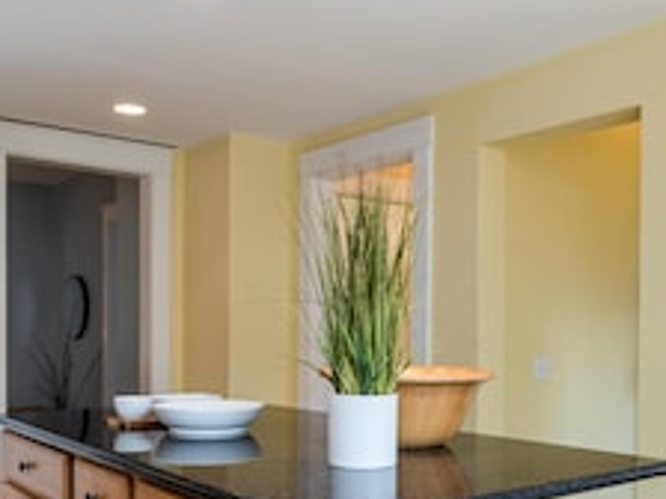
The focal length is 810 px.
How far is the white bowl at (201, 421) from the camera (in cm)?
214.3
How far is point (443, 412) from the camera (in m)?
1.981
